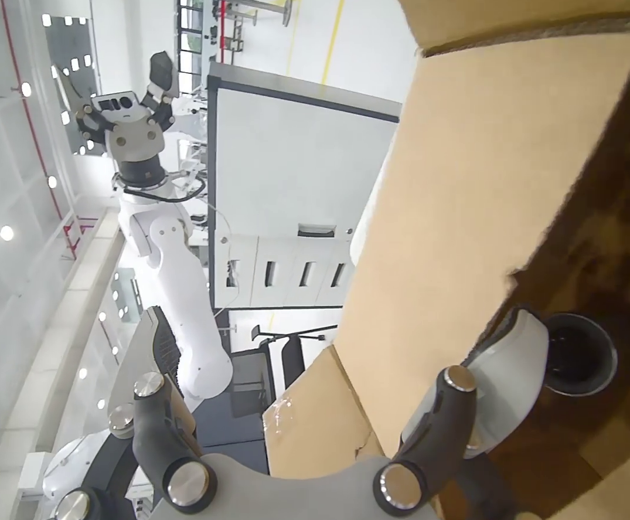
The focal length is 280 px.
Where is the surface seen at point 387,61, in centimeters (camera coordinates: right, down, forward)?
(37.6, -101.8, 152.6)

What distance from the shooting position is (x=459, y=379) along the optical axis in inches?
2.93

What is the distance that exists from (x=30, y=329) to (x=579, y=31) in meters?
5.802

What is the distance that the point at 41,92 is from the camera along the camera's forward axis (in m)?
3.625

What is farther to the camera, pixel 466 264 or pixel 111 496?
pixel 466 264

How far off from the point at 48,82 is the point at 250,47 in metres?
2.844

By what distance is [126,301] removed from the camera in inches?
193.90

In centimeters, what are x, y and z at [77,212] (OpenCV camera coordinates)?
(-400.8, -76.8, 456.7)

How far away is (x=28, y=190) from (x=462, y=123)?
5.616 metres

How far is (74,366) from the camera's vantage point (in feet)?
12.868

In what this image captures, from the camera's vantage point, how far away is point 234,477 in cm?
5.7

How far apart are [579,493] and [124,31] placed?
5297 mm

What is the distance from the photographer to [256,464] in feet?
7.991

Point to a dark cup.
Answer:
(581, 354)

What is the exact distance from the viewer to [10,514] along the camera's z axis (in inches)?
108.12

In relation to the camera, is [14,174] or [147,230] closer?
[147,230]

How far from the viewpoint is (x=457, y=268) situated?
139 mm

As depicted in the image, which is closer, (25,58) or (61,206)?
(25,58)
